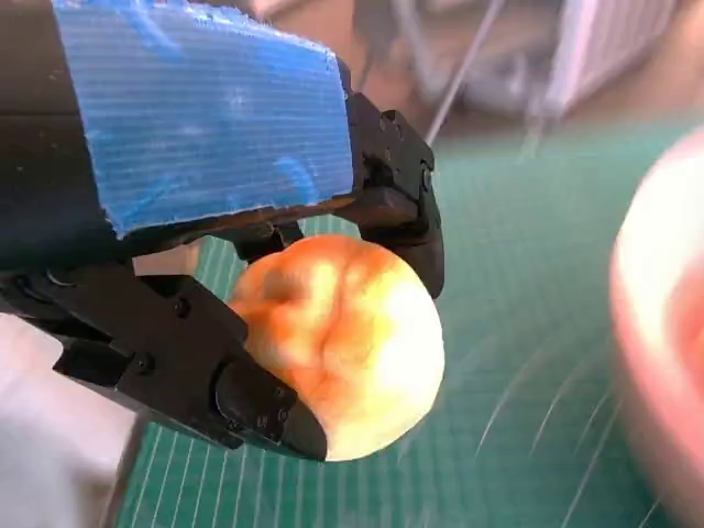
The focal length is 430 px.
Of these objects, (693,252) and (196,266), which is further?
(196,266)

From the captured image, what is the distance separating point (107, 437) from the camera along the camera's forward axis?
0.749 ft

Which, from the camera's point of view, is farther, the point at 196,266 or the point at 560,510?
the point at 196,266

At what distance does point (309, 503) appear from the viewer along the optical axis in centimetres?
19.2

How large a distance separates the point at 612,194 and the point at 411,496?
231 mm

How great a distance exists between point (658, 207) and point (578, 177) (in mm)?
145

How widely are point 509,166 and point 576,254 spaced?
9.3 cm

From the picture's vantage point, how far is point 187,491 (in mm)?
205

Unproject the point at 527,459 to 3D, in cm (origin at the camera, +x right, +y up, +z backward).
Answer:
(7.8, -8.5, -18.9)

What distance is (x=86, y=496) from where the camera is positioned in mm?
210

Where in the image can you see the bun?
(343, 344)

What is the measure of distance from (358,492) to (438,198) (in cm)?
20.0

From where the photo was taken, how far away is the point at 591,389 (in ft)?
0.669

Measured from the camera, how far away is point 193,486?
206mm

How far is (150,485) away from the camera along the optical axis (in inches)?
8.24

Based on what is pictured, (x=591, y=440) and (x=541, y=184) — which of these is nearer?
(x=591, y=440)

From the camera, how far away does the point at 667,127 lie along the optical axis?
0.318 meters

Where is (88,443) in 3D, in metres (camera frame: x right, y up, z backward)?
(-0.139, -0.094, -0.227)
